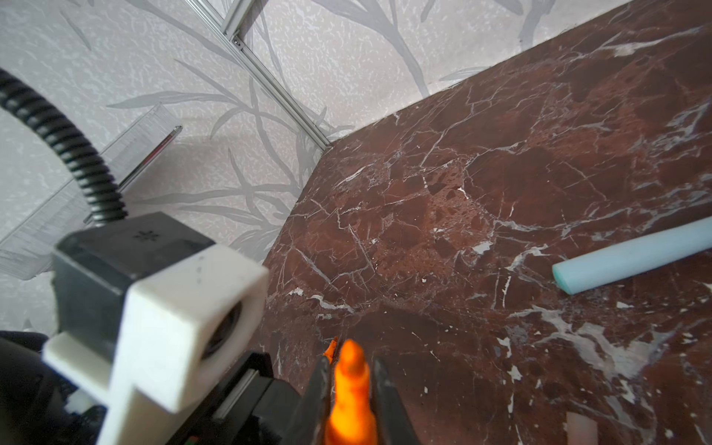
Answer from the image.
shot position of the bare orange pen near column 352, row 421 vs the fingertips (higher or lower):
lower
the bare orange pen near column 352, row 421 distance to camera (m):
0.06
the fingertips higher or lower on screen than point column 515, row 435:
higher
